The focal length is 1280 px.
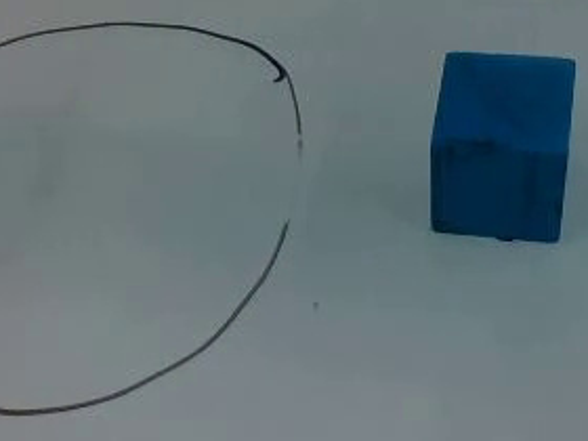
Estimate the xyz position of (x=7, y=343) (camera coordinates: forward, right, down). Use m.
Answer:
(0.473, -0.103, 0.044)

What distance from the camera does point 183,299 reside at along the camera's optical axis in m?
0.48

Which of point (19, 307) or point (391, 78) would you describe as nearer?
point (19, 307)

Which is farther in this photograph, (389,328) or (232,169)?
(232,169)

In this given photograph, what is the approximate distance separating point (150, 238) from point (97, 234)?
0.02 meters

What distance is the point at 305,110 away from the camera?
533 mm

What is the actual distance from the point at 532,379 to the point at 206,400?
0.11 m

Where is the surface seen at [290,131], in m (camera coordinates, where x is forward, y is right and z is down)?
(0.526, -0.001, -0.037)

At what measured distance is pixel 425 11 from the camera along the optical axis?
1.858 feet

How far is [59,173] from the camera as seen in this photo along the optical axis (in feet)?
1.73

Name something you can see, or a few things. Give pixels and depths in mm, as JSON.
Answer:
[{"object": "blue cube", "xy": [500, 143], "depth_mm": 438}]

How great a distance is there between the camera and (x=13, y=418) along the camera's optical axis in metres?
0.45

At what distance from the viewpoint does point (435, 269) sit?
469 mm

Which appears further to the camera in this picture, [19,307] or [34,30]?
[34,30]

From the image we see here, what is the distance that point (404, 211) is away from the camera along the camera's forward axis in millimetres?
491

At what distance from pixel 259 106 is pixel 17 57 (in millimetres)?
116

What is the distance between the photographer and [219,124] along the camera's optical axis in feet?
1.75

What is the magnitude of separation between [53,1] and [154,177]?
0.13 metres
